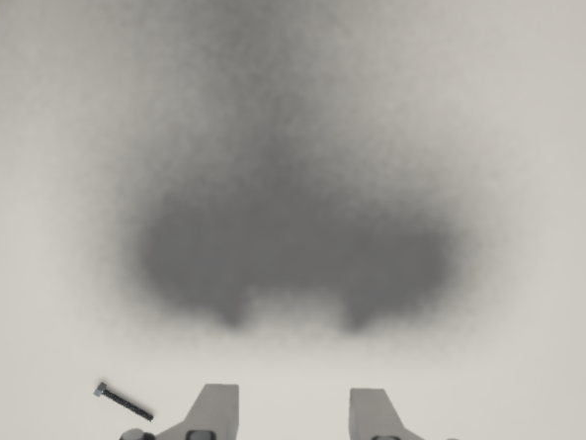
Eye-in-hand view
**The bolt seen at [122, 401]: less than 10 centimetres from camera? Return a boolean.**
false

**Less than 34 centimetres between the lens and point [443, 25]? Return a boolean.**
true

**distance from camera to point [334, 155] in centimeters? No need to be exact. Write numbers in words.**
sixteen centimetres

